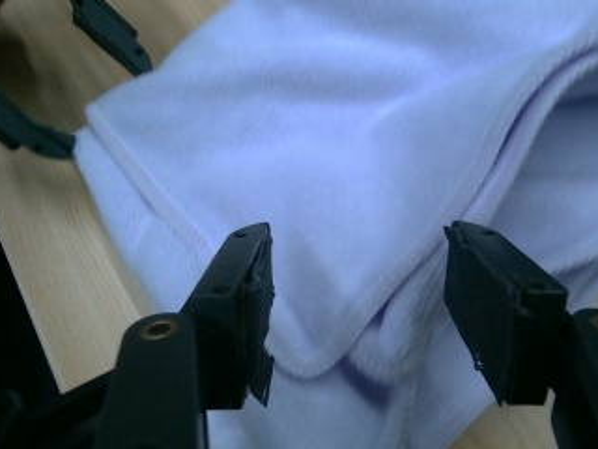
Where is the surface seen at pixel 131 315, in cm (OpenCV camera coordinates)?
(-6.9, 3.8, 17.4)

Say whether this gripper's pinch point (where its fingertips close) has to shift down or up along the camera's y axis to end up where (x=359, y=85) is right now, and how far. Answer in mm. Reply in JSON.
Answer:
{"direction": "up", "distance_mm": 66}

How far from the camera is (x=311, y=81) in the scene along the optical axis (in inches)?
6.88

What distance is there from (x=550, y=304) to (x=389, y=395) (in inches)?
2.58

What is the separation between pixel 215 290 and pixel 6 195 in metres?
0.192

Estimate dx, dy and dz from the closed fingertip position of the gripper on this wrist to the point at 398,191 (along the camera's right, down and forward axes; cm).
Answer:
(1.9, -1.8, 3.0)

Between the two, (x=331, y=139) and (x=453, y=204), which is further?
(x=331, y=139)

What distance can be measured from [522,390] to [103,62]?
25.9 cm

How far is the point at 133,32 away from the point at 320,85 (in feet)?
0.284

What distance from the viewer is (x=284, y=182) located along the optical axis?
16.6 cm

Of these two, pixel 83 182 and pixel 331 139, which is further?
pixel 83 182

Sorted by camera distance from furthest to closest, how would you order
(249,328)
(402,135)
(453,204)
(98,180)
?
1. (98,180)
2. (402,135)
3. (453,204)
4. (249,328)

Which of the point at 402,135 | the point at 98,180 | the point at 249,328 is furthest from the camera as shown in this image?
the point at 98,180

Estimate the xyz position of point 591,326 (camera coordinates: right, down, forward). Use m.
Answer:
(0.048, 0.017, 0.063)

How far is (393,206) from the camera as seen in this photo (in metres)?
0.138

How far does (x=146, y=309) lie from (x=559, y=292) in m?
0.155

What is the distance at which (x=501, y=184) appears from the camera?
0.121 m

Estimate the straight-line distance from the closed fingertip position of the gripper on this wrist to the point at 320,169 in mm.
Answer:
61

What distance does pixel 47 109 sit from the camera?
23.2 cm

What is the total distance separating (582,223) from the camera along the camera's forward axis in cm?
14.5

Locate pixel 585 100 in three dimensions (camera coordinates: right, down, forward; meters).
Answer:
(0.117, -0.051, 0.157)

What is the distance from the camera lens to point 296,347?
0.122 m

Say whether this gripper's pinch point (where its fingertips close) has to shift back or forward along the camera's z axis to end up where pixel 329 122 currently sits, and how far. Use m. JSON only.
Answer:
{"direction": "forward", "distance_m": 0.062}

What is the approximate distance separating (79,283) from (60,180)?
5.8 cm

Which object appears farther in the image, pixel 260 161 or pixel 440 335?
pixel 260 161

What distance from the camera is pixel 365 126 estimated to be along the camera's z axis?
169 millimetres

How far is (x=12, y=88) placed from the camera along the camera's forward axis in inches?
9.59
